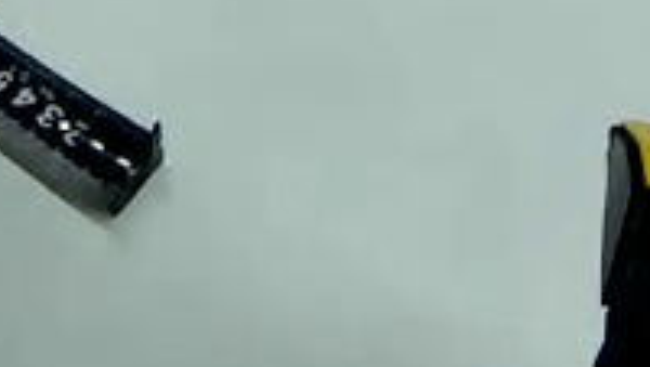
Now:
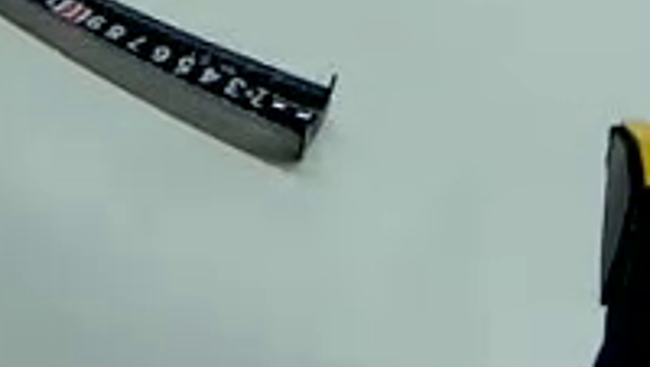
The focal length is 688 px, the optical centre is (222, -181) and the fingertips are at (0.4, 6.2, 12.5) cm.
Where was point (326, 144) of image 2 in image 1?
[172, 183]
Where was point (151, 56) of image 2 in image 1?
out of view
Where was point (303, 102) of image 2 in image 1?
[126, 145]
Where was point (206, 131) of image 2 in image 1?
[16, 162]
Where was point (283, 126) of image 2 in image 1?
[94, 175]
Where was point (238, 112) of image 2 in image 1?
[47, 147]
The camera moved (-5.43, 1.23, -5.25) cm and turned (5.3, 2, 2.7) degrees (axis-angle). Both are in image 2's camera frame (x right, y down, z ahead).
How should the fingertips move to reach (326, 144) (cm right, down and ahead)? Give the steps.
Match in image 1: (172, 183)
Lens distortion: too large to triangulate
Depth ≈ 21.6 cm
Right of the camera ≈ 3.6 cm
Down from the camera ≈ 11.2 cm
Offset = (right, down, depth) - fingertips = (3.6, 11.2, 21.6) - (0.4, 6.2, 12.5) = (3.2, 5.0, 9.1) cm
Would the fingertips close on that exact spot? no
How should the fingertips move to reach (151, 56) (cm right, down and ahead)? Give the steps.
Match in image 1: out of view, so can't triangulate
Depth ≈ 23.3 cm
Right of the camera ≈ -2.5 cm
Down from the camera ≈ 8.4 cm
Offset = (right, down, depth) - fingertips = (-2.5, 8.4, 23.3) - (0.4, 6.2, 12.5) = (-2.9, 2.2, 10.8) cm
Would the fingertips close on that exact spot? no
